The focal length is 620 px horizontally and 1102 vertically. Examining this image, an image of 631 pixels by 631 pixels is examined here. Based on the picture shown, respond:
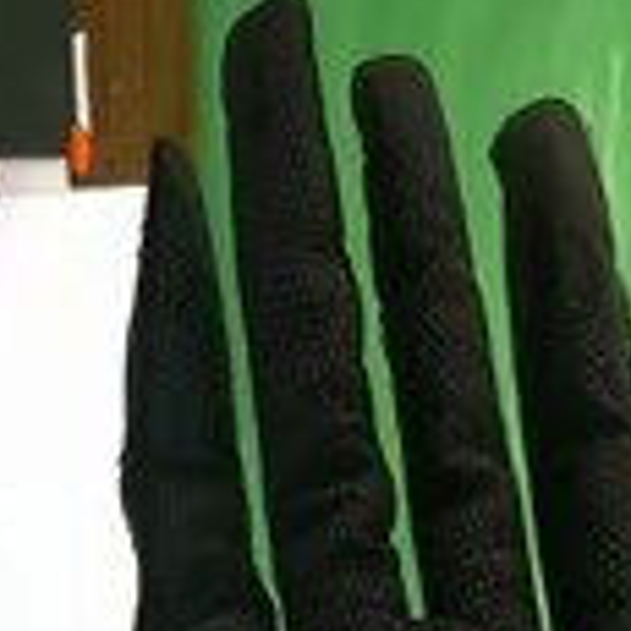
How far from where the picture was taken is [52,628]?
0.764 m

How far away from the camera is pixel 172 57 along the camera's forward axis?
41.0 cm

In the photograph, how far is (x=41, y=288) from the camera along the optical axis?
731 mm

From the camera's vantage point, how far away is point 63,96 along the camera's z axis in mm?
314

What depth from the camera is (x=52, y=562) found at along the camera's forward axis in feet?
2.490

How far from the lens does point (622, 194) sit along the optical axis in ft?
3.683
